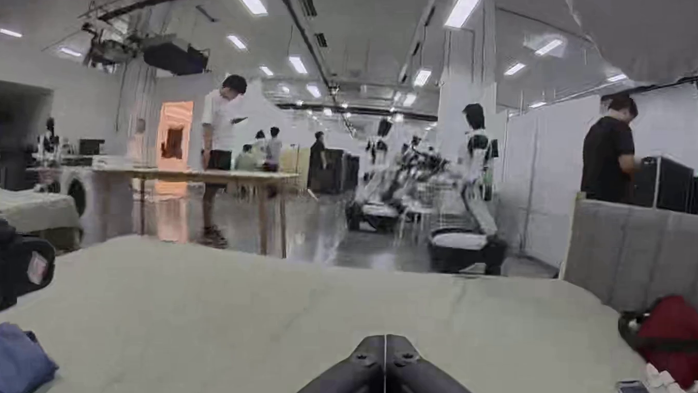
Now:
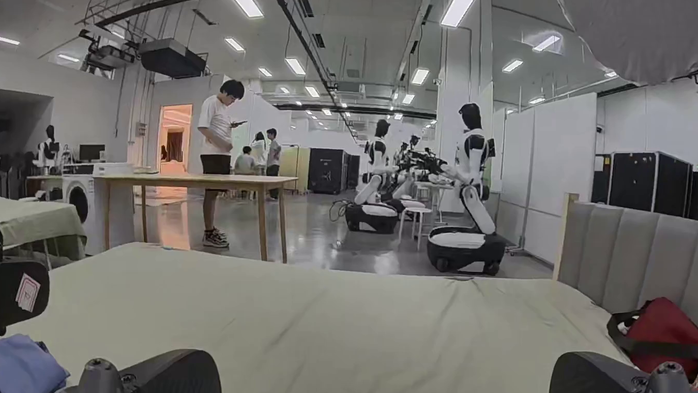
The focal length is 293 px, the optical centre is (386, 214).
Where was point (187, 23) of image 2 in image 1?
[190, 19]
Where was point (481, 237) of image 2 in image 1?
[483, 238]
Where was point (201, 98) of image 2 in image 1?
[203, 93]
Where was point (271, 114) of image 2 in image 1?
[272, 113]
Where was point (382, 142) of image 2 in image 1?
[384, 141]
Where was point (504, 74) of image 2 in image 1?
[506, 77]
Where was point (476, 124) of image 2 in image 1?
[480, 124]
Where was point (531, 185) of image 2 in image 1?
[533, 187]
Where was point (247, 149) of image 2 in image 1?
[247, 147]
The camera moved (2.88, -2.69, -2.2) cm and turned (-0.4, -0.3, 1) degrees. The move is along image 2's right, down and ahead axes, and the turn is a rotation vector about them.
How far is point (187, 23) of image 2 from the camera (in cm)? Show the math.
In image 1: (190, 19)
Lens distortion: too large to triangulate
Depth ≈ 526.2 cm
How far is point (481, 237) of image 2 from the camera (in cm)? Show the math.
In image 1: (483, 238)
Lens distortion: small
Corrected for the turn = (483, 238) rotated by (0.4, 0.3, -1) degrees = (485, 234)
Shift in x = 485 − 481 = 4 px, too small to triangulate
Depth ≈ 252.4 cm
